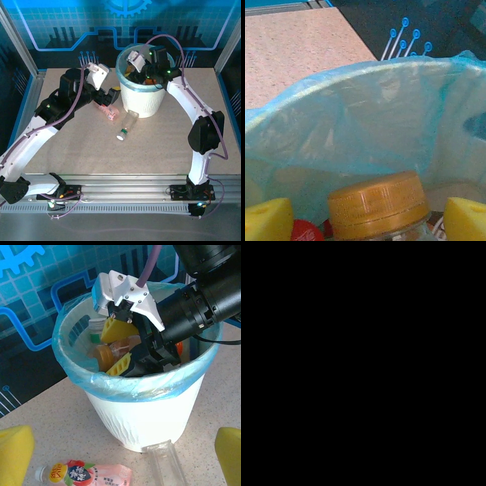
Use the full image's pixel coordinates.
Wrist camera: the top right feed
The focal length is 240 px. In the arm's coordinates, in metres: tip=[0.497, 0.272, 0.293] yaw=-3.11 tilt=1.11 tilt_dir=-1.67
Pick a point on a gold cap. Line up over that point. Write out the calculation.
Gold cap: at (376, 206)
Going straight down, the gripper lands at: (368, 210)
Offset right in the picture ≈ 0.001 m
Offset up in the picture ≈ -0.001 m
Picture right, in the arm's axes = (cos(yaw), sin(yaw)) = (cos(-3.11), sin(-3.11)) = (-1.000, -0.032)
Picture up, in the arm's axes = (-sin(yaw), cos(yaw)) = (0.032, -1.000)
Move = offset right × picture right + offset up × picture up = 0.001 × (-1.000, -0.032) + (-0.001) × (0.032, -1.000) = (-0.001, 0.001) m
Goal = tip + move = (0.497, 0.272) + (-0.001, 0.001) = (0.496, 0.273) m
Length of the move = √((-0.001)² + 0.001²) = 0.001 m
Lined up to begin with (within 0.02 m)? 0.001 < 0.02, so yes
